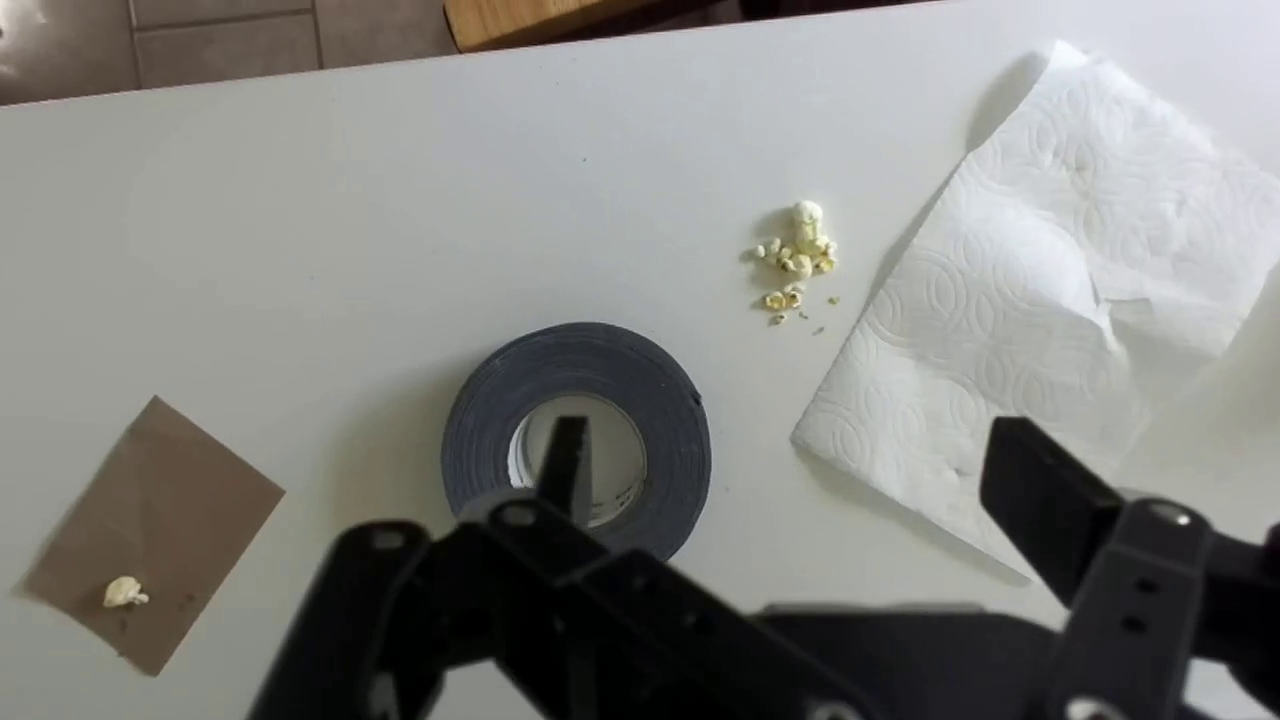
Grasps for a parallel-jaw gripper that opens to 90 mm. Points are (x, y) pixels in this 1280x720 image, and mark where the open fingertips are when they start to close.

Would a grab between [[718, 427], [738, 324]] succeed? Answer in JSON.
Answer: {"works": false, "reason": "finger_hits_object"}

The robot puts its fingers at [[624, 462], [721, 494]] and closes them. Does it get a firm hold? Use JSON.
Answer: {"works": true}

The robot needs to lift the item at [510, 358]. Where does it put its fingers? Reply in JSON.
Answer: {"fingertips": [[588, 408], [601, 305]]}

